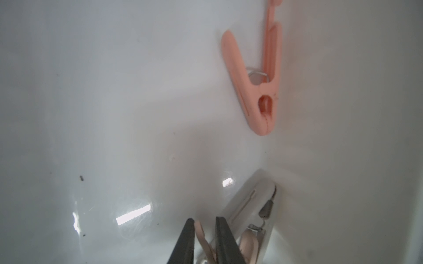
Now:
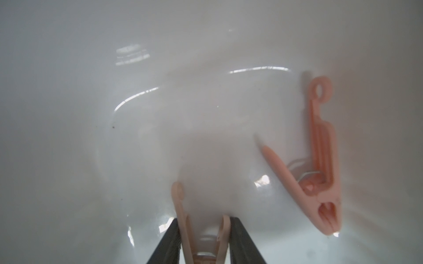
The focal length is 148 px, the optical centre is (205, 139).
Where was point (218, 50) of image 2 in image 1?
out of view
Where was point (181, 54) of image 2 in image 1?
out of view
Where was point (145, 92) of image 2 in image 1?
out of view
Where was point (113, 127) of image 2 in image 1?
out of view
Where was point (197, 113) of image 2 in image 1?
out of view
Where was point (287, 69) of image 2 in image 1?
out of view
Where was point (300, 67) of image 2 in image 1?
out of view
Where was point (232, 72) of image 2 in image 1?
out of view
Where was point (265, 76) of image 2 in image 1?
out of view
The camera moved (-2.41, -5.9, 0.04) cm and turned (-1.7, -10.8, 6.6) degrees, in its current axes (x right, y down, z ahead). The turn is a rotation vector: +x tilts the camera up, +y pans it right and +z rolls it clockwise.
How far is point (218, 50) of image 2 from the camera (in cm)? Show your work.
Same point in image 1: out of view, so can't triangulate
Depth ~ 7.7 cm
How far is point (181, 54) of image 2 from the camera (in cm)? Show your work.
Same point in image 1: out of view, so can't triangulate
Depth ~ 7.9 cm
